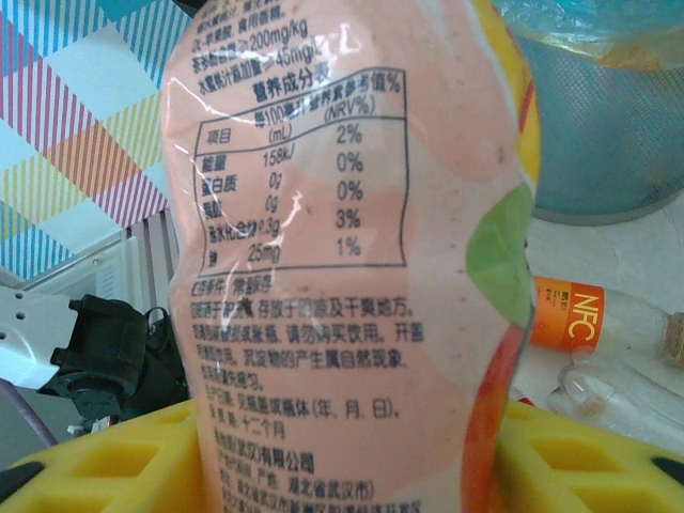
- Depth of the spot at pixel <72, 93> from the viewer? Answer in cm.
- Its depth is about 50 cm.
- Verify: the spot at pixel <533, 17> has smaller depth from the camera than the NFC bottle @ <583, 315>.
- Yes.
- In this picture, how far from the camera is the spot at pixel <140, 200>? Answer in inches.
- Looks like 25 in.
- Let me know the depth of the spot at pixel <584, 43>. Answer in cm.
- Its depth is about 25 cm.
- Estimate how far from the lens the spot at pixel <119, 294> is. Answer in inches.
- Roughly 23 in.
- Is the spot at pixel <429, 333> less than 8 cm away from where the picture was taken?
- Yes.
